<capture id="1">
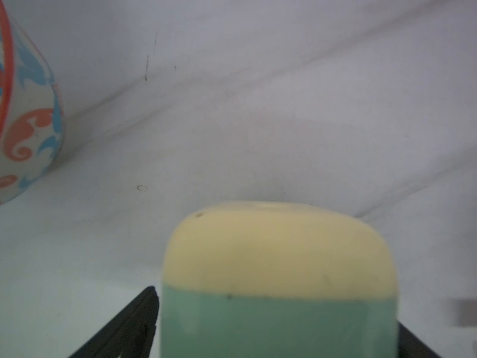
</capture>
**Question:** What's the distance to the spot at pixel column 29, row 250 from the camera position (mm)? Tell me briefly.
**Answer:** Looks like 123 mm.

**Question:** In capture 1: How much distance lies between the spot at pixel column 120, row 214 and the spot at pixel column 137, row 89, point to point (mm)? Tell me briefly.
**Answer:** About 71 mm.

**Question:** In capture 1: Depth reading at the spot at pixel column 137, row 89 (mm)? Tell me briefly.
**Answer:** Roughly 123 mm.

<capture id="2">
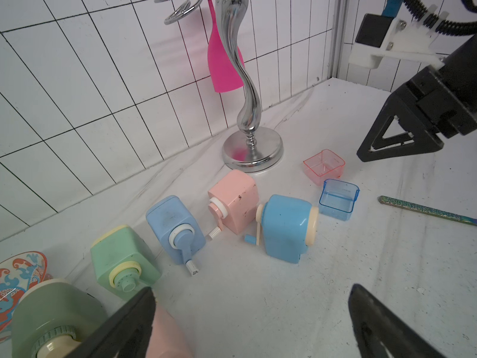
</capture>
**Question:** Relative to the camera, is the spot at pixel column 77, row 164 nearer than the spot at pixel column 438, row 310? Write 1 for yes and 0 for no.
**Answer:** 0

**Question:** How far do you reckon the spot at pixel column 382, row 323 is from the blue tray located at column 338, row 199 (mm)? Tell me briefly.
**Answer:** That's roughly 303 mm.

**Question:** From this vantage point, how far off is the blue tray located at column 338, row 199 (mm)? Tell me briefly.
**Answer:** I'd say 345 mm.

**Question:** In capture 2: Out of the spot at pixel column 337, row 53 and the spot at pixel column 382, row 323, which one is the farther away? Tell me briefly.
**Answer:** The spot at pixel column 337, row 53 is the more distant one.

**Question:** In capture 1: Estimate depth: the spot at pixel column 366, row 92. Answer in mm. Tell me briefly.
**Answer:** Depth: 116 mm.

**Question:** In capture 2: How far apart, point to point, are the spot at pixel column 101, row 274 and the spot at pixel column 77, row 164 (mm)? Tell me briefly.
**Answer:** I'd say 320 mm.

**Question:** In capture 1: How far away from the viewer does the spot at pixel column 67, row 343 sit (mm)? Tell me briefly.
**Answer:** Estimated at 119 mm.

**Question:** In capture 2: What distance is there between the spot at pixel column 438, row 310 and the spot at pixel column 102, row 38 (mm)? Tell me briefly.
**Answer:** About 637 mm, straight-line.

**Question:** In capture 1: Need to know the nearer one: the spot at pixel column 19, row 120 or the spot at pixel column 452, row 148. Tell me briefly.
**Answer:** The spot at pixel column 19, row 120, it seems.

